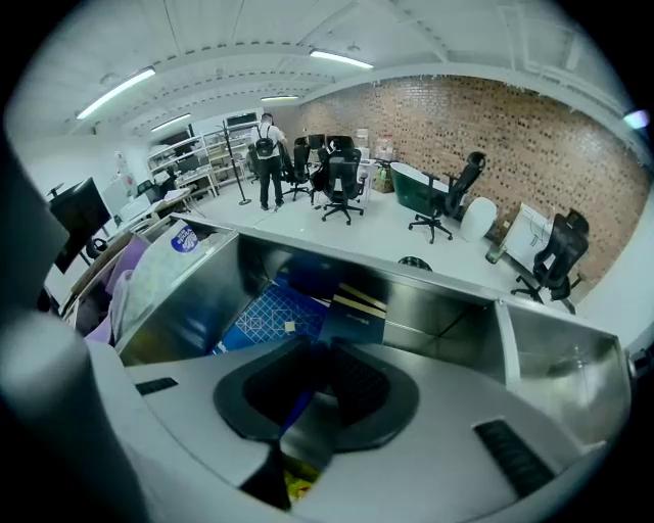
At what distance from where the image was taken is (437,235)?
1942 mm

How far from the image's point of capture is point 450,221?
2.182 meters

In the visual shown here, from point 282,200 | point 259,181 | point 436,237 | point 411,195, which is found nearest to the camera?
point 436,237

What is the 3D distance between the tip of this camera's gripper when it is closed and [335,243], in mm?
1897

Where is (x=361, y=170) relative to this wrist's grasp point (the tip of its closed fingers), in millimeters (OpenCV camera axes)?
(607, -1406, 2000)

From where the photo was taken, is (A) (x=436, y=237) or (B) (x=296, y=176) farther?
(B) (x=296, y=176)

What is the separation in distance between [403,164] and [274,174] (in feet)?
8.082

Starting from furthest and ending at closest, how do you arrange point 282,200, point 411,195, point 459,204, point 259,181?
1. point 259,181
2. point 282,200
3. point 411,195
4. point 459,204

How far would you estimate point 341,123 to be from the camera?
3344mm

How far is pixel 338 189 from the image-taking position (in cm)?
193.8

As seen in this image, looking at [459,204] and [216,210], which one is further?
[216,210]

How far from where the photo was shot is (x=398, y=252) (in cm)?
178.2

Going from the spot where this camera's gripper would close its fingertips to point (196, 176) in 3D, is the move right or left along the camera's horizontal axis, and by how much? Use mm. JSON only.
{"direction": "left", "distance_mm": 3454}

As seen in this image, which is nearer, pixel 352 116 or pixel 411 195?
pixel 411 195

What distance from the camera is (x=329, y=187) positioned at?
1.969 m

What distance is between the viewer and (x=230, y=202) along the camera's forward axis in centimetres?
334.9

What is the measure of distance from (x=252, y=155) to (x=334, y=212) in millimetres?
3094

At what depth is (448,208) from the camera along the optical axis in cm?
149.3

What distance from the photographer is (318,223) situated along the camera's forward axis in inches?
91.94

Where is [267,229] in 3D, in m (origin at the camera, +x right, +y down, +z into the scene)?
(-0.857, -0.480, 2.351)

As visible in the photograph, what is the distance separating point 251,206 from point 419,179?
10.533 feet

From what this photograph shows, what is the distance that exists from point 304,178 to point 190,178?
133.62 inches

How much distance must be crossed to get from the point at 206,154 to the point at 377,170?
4.821 metres

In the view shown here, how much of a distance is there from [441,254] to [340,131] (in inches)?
159.70

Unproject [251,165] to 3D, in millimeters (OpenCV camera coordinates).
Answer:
(-1976, -2668, 3796)

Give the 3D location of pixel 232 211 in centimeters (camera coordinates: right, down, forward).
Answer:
(-189.2, -101.7, 295.8)
